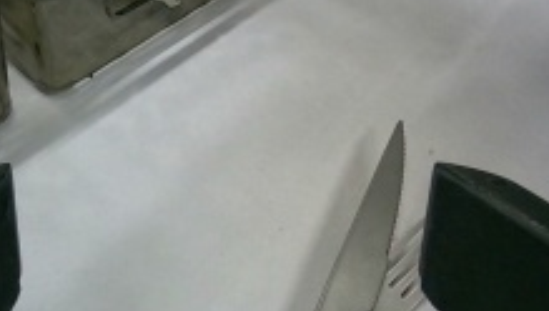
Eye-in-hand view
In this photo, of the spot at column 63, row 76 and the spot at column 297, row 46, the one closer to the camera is the spot at column 63, row 76.
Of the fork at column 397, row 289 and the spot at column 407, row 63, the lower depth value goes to the fork at column 397, row 289.
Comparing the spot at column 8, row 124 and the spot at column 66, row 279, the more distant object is the spot at column 8, row 124.
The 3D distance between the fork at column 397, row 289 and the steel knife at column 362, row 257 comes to 0.025 metres.
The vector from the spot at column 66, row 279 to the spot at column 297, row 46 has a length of 0.184 metres.
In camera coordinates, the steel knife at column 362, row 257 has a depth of 0.227 metres.
